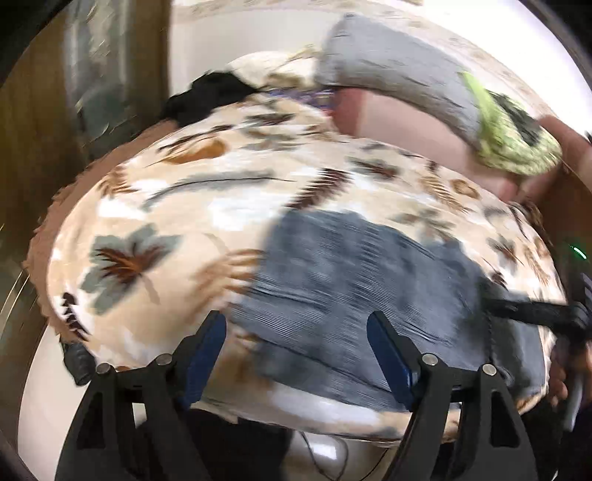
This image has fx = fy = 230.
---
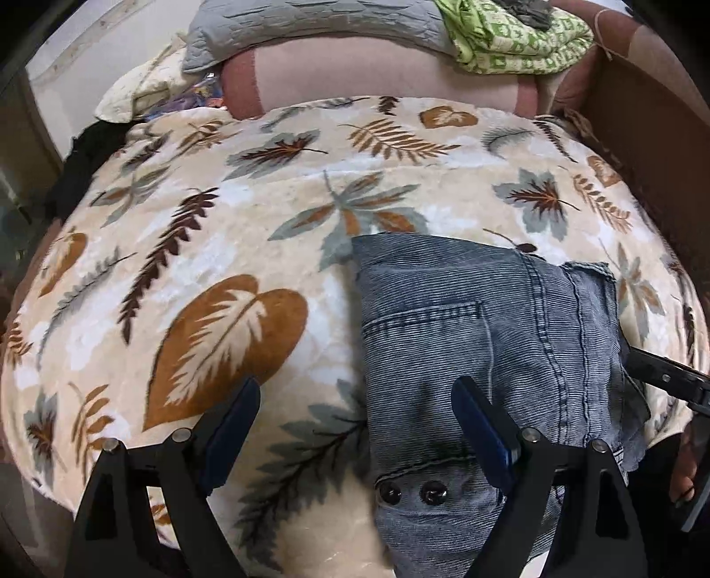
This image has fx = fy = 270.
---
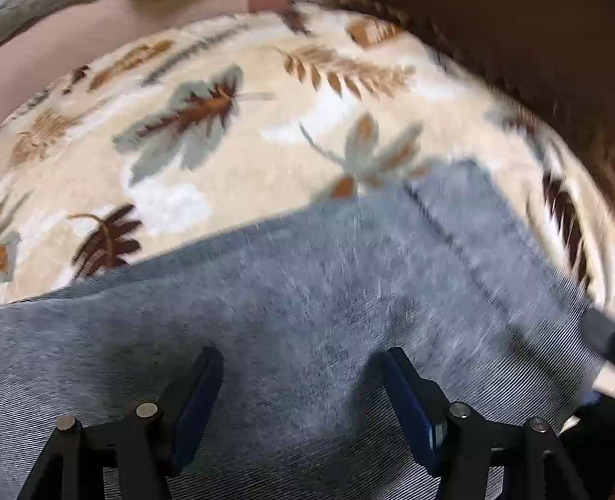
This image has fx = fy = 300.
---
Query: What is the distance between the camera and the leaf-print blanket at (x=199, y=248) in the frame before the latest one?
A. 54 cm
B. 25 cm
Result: B.
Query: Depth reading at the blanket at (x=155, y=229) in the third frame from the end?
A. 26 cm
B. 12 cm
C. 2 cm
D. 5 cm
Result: A.
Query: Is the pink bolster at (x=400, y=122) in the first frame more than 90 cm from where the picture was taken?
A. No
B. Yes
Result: A.
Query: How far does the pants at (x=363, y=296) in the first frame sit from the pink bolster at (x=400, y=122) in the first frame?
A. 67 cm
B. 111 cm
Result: A.
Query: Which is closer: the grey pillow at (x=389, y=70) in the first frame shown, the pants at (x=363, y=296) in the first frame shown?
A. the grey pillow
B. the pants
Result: B.
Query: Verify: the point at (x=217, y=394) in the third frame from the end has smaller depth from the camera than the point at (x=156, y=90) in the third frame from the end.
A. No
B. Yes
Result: B.
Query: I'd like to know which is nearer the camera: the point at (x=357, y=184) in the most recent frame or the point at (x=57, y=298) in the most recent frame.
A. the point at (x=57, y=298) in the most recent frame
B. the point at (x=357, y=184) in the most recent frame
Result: A.
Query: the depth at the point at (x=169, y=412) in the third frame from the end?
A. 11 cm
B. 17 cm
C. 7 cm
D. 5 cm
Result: D.
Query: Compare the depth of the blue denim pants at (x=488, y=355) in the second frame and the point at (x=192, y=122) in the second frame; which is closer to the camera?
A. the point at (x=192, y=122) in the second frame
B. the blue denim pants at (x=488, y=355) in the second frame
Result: B.
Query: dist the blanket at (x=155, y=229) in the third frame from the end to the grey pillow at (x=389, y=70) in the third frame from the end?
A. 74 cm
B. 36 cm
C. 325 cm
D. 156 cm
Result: A.
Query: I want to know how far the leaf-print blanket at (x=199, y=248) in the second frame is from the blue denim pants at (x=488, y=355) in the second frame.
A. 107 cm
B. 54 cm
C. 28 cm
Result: C.
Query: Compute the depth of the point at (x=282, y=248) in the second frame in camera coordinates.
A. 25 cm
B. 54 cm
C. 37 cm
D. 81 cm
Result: A.
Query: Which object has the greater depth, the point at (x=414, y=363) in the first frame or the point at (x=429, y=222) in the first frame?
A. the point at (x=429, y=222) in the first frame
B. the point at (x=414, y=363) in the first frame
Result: A.
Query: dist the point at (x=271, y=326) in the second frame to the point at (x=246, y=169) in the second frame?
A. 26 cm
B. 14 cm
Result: A.
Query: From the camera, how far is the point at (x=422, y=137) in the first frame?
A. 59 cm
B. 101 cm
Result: A.
